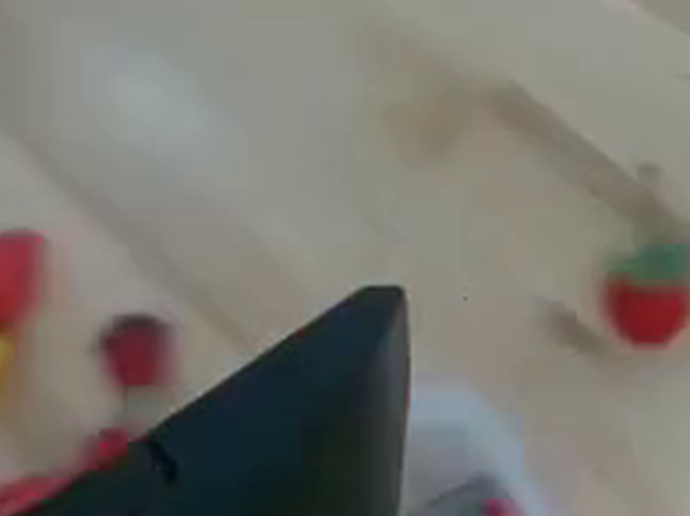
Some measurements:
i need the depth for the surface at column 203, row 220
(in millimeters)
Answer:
Relative to the camera, the surface at column 203, row 220 sits at a depth of 401 millimetres.
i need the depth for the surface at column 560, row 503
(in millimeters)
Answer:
Relative to the camera, the surface at column 560, row 503 sits at a depth of 347 millimetres.
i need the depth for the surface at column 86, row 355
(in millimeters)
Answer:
Relative to the camera, the surface at column 86, row 355 sits at a depth of 414 millimetres.
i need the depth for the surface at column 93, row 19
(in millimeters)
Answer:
Relative to the camera, the surface at column 93, row 19 sits at a depth of 426 millimetres.
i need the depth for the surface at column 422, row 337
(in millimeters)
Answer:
Relative to the camera, the surface at column 422, row 337 sits at a depth of 368 millimetres.
